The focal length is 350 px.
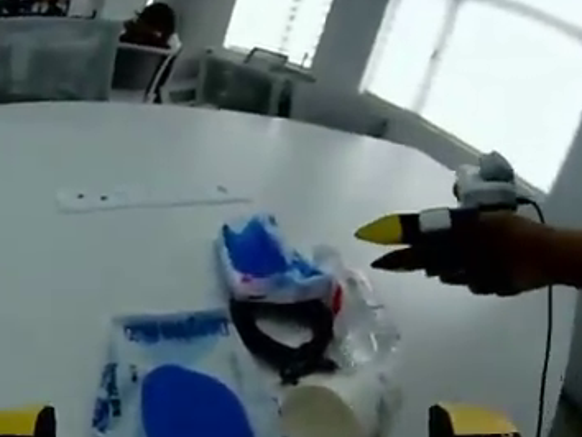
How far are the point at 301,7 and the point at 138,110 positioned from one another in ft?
10.691

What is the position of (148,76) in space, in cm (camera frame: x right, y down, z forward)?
(-84.3, -88.8, 188.5)

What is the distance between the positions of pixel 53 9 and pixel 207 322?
6496mm

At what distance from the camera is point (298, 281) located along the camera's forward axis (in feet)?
1.121

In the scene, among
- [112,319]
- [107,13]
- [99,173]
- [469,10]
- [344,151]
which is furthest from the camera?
[107,13]

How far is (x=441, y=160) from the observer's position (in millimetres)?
2380

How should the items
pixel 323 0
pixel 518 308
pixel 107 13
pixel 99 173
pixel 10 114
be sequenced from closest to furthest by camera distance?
pixel 99 173 → pixel 518 308 → pixel 10 114 → pixel 323 0 → pixel 107 13

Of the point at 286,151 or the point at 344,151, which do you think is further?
the point at 344,151

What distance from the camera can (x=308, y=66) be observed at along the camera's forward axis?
334.6cm

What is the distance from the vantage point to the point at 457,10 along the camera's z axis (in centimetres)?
211.9

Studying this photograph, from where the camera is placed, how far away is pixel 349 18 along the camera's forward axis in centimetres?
289.5

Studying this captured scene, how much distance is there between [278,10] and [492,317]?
13.476 ft

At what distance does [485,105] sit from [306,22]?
2.138m

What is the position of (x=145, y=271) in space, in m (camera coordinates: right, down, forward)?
(-0.154, 0.056, 0.345)

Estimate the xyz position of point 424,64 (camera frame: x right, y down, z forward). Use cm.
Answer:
(107.2, -121.8, 242.5)

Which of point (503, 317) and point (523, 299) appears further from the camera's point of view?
point (523, 299)

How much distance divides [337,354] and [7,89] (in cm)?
113.9

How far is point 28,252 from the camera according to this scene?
30.2 centimetres

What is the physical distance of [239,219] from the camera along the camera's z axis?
0.505 m

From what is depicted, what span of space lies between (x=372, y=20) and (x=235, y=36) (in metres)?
2.239

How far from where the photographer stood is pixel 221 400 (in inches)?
9.14

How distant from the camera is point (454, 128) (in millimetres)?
2301

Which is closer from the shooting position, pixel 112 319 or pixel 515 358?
pixel 112 319
